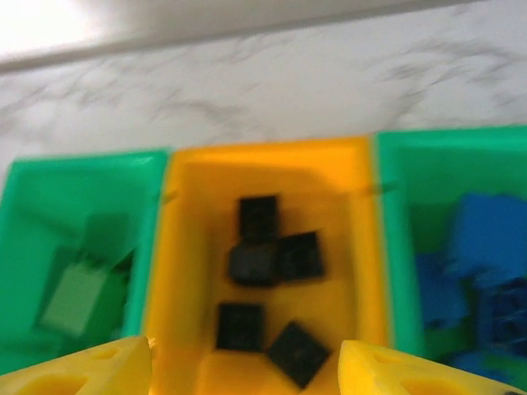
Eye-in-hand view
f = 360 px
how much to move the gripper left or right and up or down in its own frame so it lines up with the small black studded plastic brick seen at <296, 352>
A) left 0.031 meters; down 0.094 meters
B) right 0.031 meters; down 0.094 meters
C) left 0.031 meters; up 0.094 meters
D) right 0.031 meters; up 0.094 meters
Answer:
B
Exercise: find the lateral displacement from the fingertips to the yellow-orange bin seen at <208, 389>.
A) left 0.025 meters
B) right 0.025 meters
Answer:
A
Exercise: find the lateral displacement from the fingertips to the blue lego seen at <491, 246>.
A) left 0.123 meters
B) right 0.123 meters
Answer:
B
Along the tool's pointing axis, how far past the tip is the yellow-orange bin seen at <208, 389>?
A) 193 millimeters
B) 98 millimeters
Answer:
B
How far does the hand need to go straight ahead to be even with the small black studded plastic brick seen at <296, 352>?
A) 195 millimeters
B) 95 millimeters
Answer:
B
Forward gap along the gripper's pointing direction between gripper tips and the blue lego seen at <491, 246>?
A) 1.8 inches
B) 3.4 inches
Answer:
B
